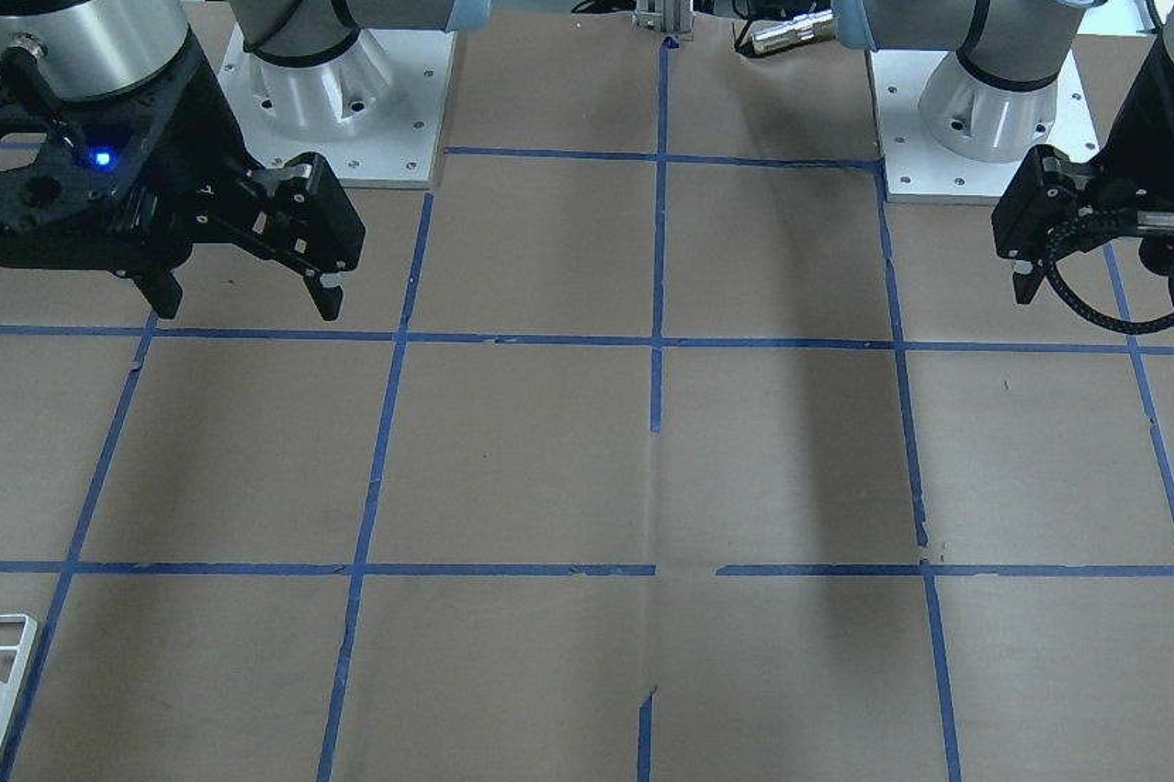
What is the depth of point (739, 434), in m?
0.925
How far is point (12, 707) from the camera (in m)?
0.765
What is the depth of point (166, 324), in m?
0.949
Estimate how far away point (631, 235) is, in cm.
103.5
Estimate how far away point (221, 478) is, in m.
0.873
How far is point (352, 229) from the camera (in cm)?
51.3
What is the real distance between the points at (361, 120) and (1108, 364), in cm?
82.2
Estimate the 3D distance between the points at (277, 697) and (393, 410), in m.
0.269
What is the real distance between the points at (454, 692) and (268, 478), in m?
0.267
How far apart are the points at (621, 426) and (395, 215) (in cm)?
35.5
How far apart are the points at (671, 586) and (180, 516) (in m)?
0.434
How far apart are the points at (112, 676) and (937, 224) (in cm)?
87.1
